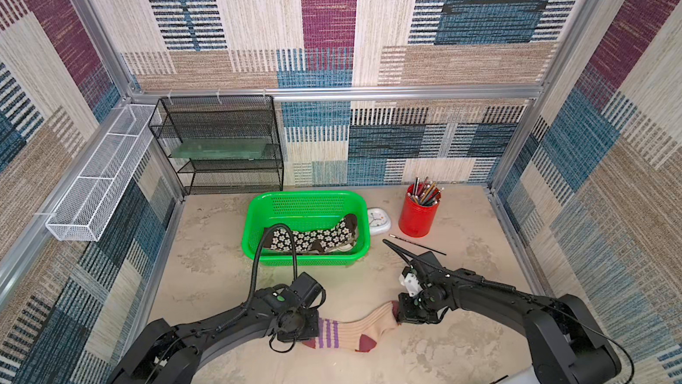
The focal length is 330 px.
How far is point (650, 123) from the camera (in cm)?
66.5
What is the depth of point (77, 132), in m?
0.76
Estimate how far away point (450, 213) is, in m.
1.14
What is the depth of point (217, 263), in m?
1.03
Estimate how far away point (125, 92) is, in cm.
92.6
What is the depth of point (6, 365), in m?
0.58
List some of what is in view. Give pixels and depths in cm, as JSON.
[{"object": "green glass plate", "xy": [246, 147], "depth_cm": 108.8}, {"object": "black wire mesh shelf", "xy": [218, 142], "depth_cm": 108.5}, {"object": "red pencil cup", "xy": [419, 206], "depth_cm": 98.3}]
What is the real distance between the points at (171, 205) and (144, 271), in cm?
29.1
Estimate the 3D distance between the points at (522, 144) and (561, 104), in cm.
19.4
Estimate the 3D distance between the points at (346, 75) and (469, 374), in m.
0.85
